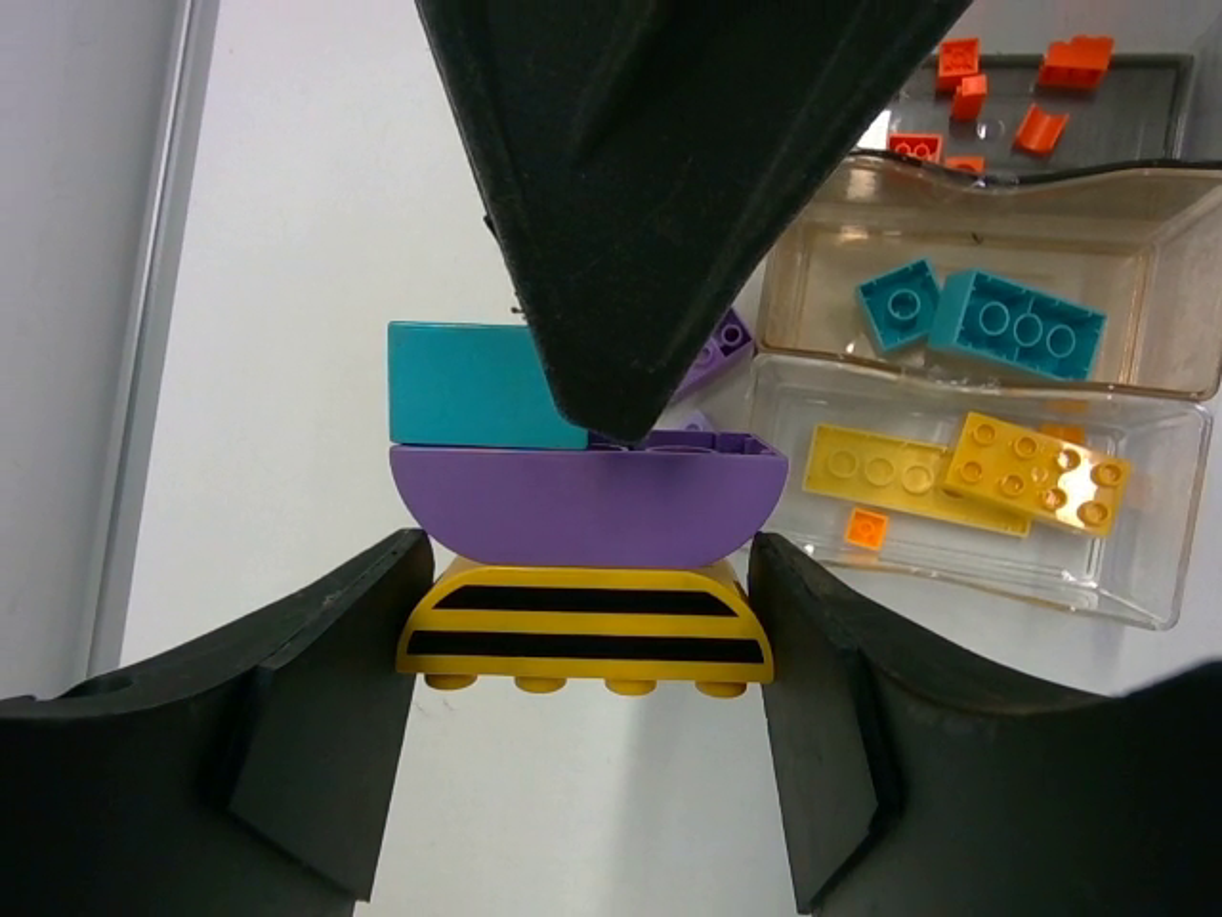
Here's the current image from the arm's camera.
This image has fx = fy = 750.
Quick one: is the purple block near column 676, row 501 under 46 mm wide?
Yes
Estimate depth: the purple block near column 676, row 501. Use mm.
118 mm
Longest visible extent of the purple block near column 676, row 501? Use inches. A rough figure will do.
2 in
